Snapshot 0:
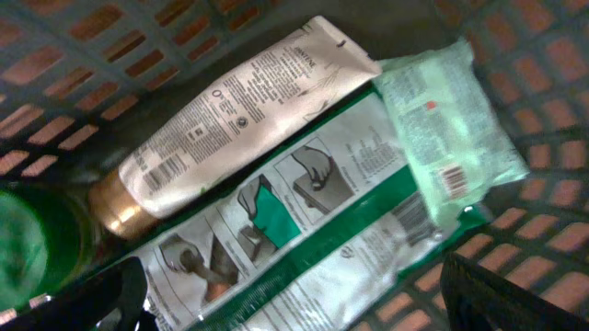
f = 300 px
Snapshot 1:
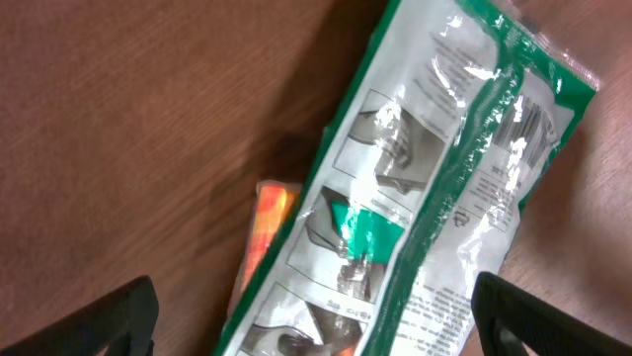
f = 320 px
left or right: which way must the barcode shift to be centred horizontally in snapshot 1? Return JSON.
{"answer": "left"}
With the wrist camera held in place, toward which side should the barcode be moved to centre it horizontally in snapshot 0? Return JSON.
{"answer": "right"}
